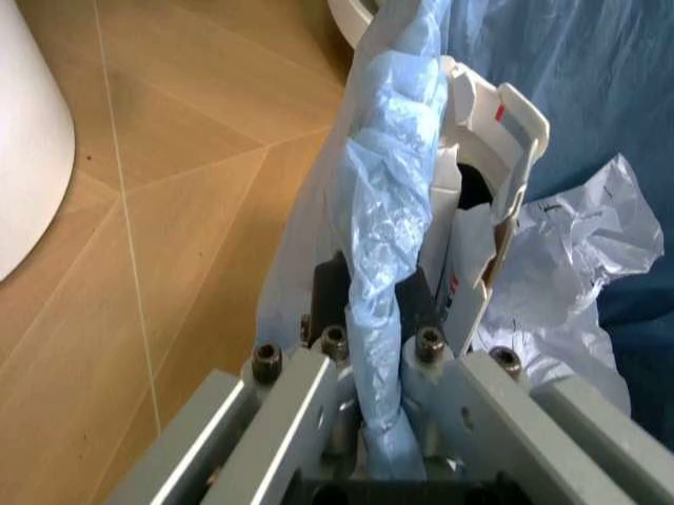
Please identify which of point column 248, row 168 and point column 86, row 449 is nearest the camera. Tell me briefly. Point column 86, row 449.
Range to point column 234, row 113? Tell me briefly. About 52.6 cm from the camera.
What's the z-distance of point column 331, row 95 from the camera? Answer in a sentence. I'd estimate 56.6 cm.
